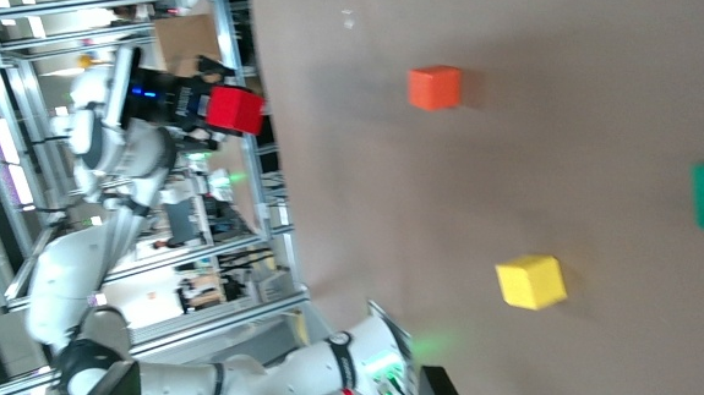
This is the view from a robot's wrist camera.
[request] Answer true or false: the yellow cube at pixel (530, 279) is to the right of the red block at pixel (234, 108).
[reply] True.
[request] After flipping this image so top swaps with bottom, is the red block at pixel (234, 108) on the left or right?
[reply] Left.
